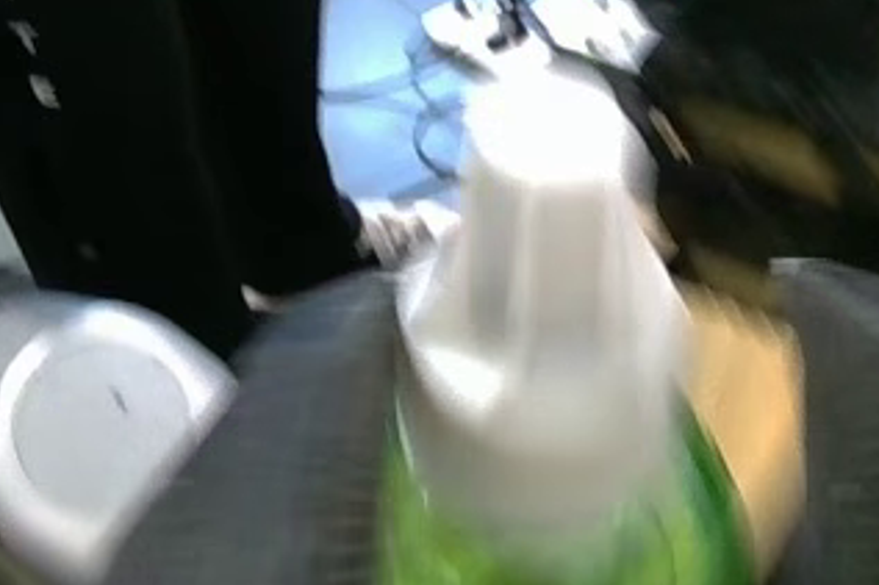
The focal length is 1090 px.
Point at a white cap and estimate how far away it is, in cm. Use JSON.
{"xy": [544, 322], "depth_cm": 8.4}
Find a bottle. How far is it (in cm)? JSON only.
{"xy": [564, 580], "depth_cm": 10.0}
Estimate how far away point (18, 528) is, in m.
0.296
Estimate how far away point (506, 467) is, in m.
0.094
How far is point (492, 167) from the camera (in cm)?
8.3
